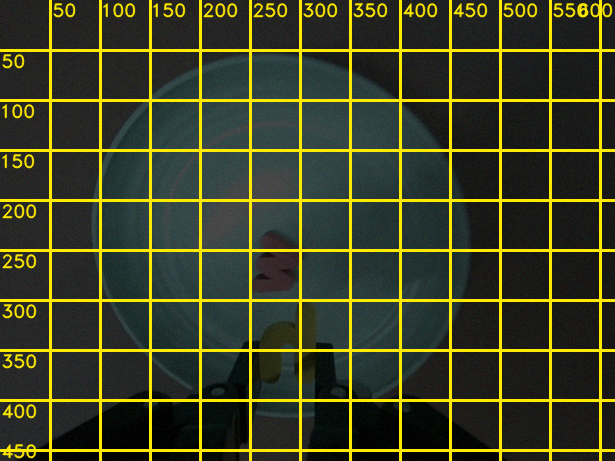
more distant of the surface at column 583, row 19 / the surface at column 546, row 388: The surface at column 546, row 388
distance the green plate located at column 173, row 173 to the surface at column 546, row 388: 25.7 cm
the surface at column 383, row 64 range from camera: 18.7 cm
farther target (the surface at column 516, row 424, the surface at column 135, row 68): The surface at column 516, row 424
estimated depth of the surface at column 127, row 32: 19.7 cm
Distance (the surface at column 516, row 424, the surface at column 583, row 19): 23.0 cm
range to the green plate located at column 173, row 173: 20.7 cm
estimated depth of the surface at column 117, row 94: 20.6 cm
